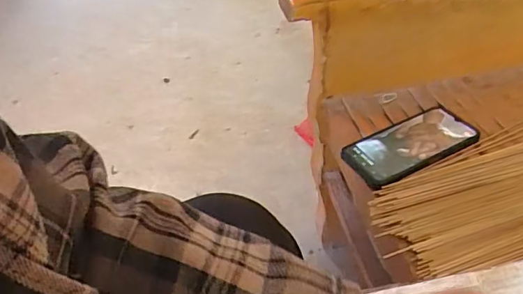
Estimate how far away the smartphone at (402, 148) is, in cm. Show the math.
Opposite edges: (354, 171), (465, 121)
True size parallel to the image plane ≈ 15.1 cm
Size in the image = sqrt((465 - 354)^2 + (171 - 121)^2) = 122 px
Focal length ≈ 490 px
Distance from the camera = focal length * true size / size in the image = 490 * 15.1 / 122 = 60.6 cm
